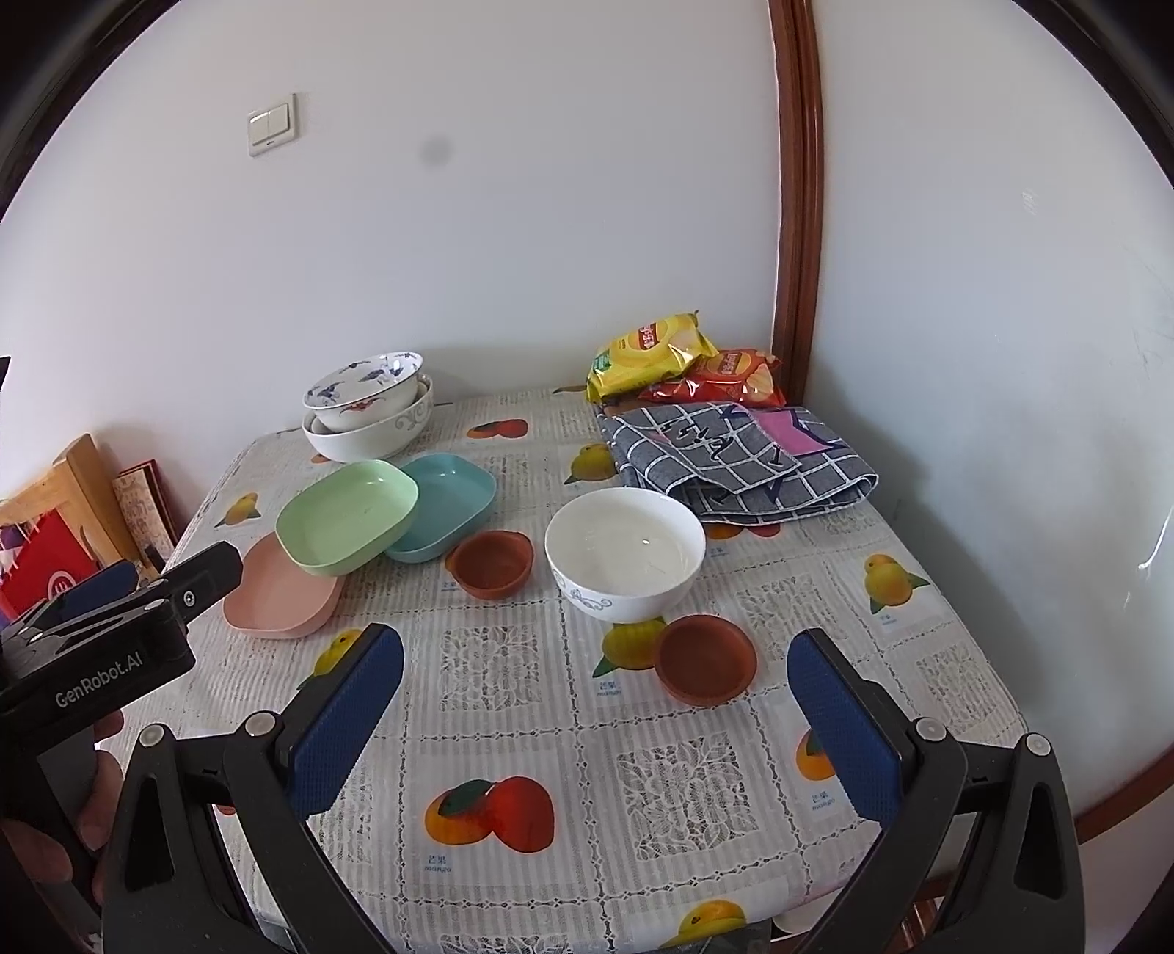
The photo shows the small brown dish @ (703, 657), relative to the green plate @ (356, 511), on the right.
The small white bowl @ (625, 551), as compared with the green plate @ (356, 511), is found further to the right in the image.
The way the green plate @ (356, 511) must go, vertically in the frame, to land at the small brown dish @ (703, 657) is down.
